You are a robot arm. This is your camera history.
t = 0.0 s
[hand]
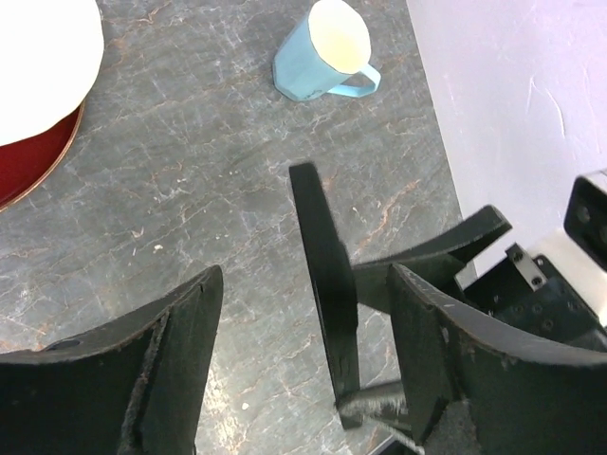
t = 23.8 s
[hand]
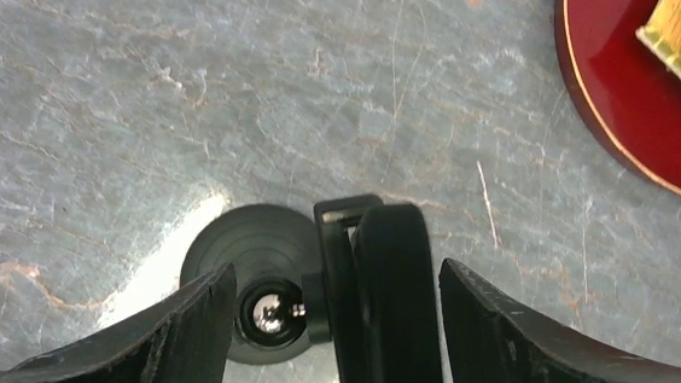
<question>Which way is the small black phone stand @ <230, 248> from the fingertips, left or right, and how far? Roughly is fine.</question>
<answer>8 centimetres to the left</answer>
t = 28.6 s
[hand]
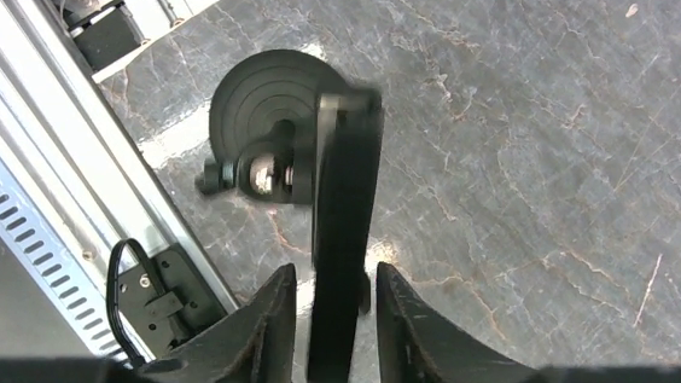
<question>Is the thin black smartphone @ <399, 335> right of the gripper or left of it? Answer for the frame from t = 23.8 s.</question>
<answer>right</answer>
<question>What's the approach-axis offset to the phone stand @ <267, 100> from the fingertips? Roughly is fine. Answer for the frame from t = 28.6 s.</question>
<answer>around 19 centimetres</answer>
